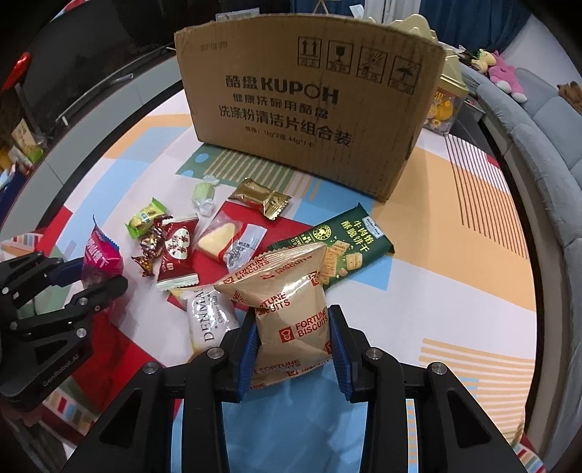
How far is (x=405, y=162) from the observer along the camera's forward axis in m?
0.150

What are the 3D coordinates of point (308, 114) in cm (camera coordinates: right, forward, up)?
(1.1, 15.3, 10.7)

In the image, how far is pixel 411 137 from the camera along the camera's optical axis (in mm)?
127

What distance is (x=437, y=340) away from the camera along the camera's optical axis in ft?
0.459

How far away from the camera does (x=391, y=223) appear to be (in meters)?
0.190

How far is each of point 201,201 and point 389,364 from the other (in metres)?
0.192

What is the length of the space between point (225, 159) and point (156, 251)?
130mm

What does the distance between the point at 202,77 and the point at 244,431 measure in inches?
11.46

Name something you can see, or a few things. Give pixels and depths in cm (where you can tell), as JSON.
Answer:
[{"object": "pink packet", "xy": [99, 255]}, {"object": "white packet", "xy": [209, 320], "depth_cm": 12.2}, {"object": "wrapped cheese wedge", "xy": [218, 240], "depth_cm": 16.9}, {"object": "green cracker packet", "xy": [342, 247], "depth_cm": 16.5}, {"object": "decorated tin", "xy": [445, 105], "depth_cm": 22.9}, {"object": "gold packet", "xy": [260, 198], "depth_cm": 18.7}]

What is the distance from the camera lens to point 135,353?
0.438 feet

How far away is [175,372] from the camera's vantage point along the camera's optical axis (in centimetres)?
6.6

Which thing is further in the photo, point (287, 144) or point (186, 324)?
point (287, 144)

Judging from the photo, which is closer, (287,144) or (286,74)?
(286,74)

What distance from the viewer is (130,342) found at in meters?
0.137

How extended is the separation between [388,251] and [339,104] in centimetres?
12.0

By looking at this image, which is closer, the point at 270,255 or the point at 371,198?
the point at 270,255

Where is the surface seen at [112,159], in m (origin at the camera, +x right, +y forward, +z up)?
(-0.302, 0.258, 0.152)

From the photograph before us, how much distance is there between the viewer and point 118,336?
138 mm
